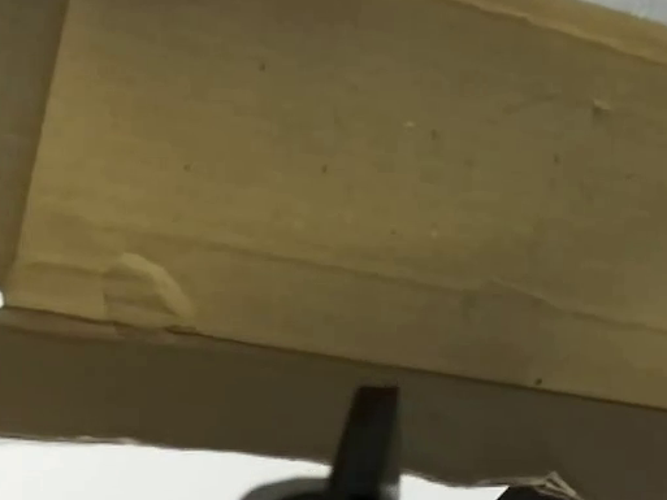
Q: What's the z-distance of the surface at (601, 86) from the camera, in cm? Write numbers in words.
A: twenty-nine centimetres
Q: Tell me the distance between the camera and the flat brown cardboard lid @ (433, 185). (in cm) Write numbers in words.
A: twenty-eight centimetres
Q: Find the depth of the surface at (590, 387). (in cm) Write numbers in words.
A: twenty-eight centimetres
Q: Distance, the flat brown cardboard lid @ (433, 185) to the surface at (259, 203), in cm? Write numbers in words.
A: five centimetres
Q: So how far away from us is the surface at (259, 203) in this picture, in cm? Write numbers in words.
A: twenty-six centimetres
Q: how far the surface at (601, 86) from the surface at (310, 30)
(in cm) Write numbers in words.
A: nine centimetres
